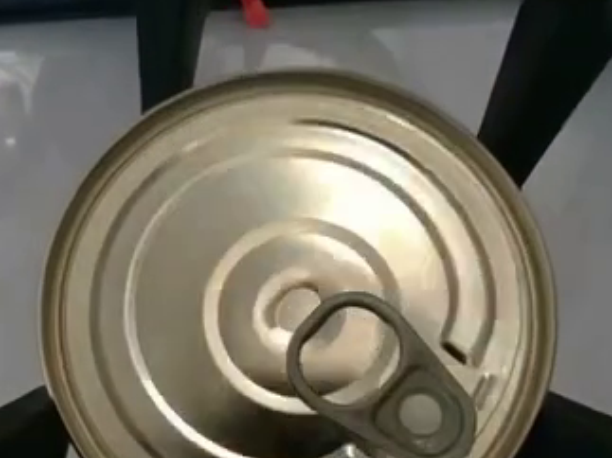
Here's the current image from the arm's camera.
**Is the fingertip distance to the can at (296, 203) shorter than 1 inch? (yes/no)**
no

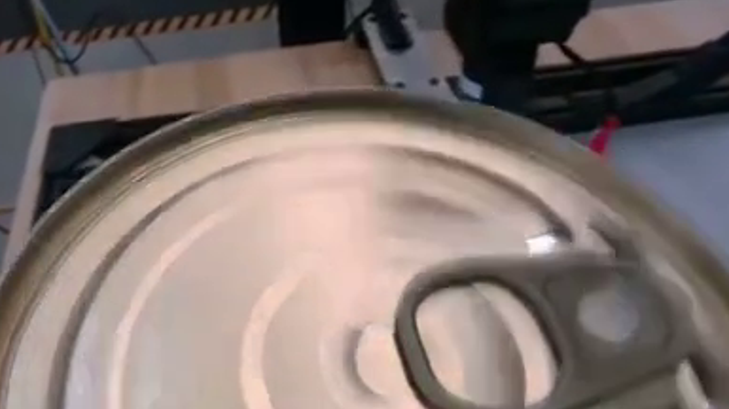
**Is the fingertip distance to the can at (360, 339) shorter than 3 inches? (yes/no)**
yes

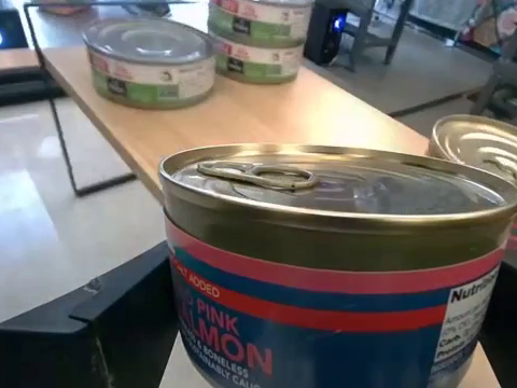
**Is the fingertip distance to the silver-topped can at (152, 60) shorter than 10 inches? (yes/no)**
yes

